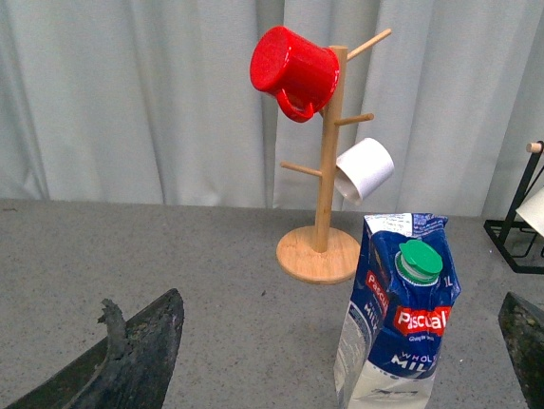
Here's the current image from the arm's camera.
In the robot's wrist image, does the tool tip move up or down to aim at the glossy red mug near (292, 68)?
up

how much further does the gripper need to advance to be level with the glossy red mug near (292, 68)
Measure in centimetres. Digits only.
32.2

What's the left-right separation from the fingertips to the glossy red mug near (292, 68), in centimetres? Digits only. Count left as positive.
+2.0

